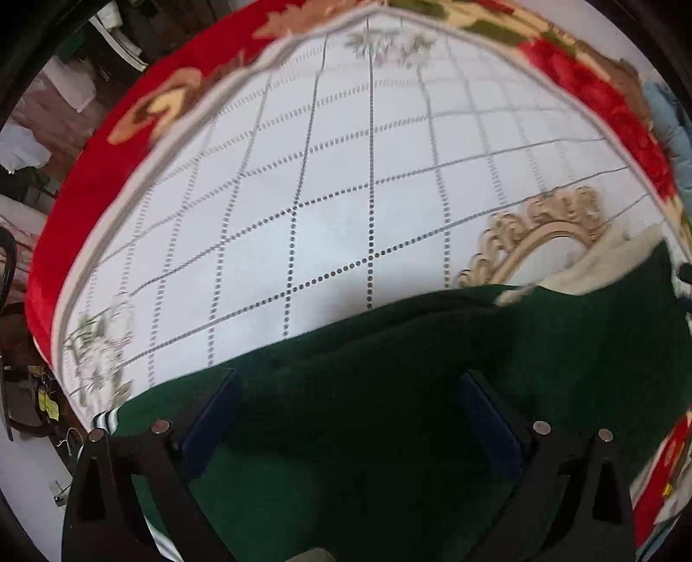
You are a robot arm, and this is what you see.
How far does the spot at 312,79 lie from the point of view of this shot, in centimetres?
19.6 cm
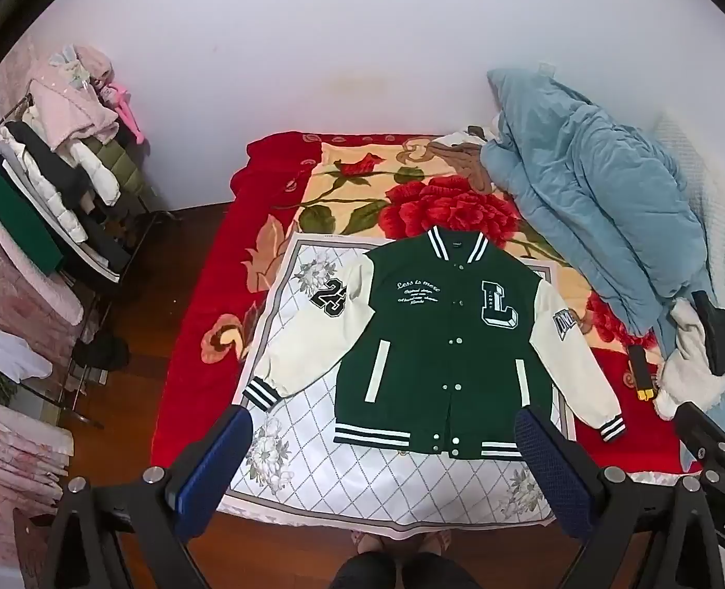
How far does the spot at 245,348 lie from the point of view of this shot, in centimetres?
77.5 cm
